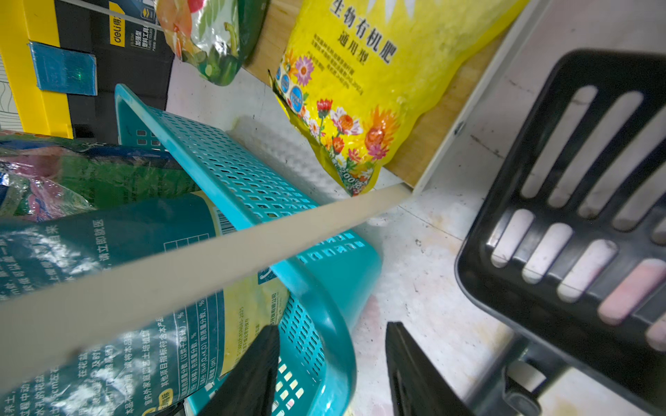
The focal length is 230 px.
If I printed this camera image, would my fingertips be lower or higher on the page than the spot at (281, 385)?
Higher
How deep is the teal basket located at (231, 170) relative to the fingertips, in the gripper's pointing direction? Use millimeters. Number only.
125
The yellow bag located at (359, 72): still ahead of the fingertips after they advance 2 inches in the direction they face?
Yes
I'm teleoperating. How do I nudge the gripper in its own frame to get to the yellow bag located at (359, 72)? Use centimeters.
right by 1.4 / up by 9.1 / forward by 7.0
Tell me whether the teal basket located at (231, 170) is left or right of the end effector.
left
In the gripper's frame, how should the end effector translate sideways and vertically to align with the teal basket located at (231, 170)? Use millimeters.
left by 85 / up by 24
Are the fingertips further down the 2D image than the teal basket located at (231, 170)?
Yes
